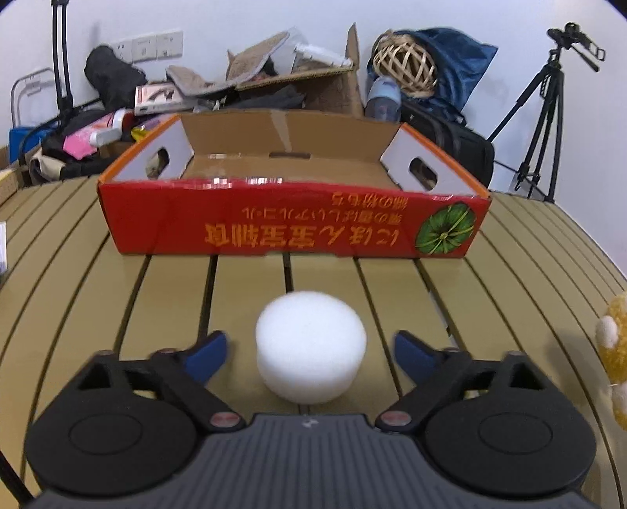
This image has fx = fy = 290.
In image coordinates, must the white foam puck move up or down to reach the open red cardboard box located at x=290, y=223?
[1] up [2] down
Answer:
[1] up
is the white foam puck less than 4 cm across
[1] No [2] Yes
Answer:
[1] No
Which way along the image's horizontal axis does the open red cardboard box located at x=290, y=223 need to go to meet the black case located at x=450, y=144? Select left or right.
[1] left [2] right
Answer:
[2] right
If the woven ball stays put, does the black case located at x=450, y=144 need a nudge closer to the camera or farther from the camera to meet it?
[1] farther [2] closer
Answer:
[1] farther
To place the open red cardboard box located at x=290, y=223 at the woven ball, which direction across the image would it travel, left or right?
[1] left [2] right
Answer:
[2] right
